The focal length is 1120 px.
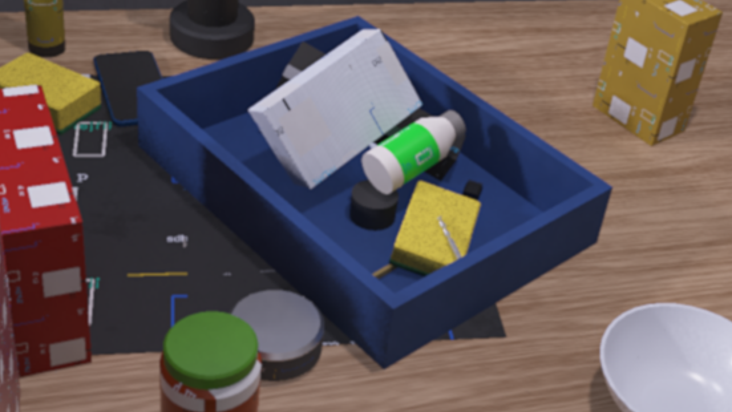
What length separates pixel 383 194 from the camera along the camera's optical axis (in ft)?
3.742

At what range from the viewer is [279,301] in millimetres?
1003

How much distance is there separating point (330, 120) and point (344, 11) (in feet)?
1.342

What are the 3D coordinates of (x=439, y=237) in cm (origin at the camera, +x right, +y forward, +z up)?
(7.1, 109.0, -3.0)

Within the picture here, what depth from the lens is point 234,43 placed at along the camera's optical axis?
4.460 ft

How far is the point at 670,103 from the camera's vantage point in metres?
1.283

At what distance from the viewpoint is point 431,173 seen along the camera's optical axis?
1.211 m

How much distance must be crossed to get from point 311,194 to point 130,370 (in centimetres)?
29.0

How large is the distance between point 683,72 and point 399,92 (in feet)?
1.147

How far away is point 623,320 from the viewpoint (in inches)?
39.46

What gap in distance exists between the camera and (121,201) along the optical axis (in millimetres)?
1144

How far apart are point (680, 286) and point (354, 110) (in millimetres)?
378

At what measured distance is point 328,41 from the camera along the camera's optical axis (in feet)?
4.287

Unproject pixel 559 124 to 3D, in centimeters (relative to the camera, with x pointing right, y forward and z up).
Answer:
(23.4, 133.3, 9.9)

